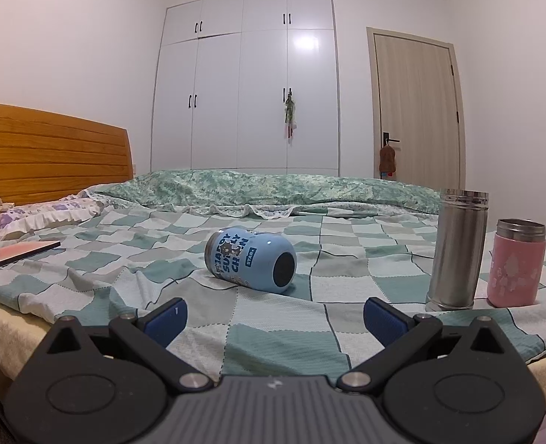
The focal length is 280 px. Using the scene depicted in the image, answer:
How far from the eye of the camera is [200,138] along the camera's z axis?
2.388 meters

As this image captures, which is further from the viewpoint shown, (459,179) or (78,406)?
(459,179)

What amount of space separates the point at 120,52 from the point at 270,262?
7.827 ft

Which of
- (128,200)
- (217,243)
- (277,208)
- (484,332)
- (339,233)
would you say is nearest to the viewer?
(484,332)

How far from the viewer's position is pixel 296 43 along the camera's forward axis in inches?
85.05

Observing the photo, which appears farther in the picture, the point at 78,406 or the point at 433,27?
the point at 433,27

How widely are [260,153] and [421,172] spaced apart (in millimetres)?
1432

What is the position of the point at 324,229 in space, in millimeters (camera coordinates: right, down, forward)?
(151, 22, 812)

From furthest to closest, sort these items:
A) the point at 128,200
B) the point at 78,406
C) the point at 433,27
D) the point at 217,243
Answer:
1. the point at 433,27
2. the point at 128,200
3. the point at 217,243
4. the point at 78,406

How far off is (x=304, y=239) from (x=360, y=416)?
635 millimetres

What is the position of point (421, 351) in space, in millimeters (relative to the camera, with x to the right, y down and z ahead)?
(47, 40, 71)

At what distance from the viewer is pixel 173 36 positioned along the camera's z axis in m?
2.270

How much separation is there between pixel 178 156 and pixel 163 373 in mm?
2603

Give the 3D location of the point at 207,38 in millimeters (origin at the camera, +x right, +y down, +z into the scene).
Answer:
(-644, -1800, 2239)

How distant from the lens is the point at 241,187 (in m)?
1.290

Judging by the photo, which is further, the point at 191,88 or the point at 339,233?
the point at 191,88

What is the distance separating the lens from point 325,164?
2287 millimetres

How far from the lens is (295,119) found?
7.429ft

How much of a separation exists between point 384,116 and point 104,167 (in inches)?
89.87

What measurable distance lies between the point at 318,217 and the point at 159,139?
6.775 ft

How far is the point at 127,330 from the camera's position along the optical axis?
8.0 cm

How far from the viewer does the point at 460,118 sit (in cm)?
206.2

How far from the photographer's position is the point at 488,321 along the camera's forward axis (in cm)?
7.6
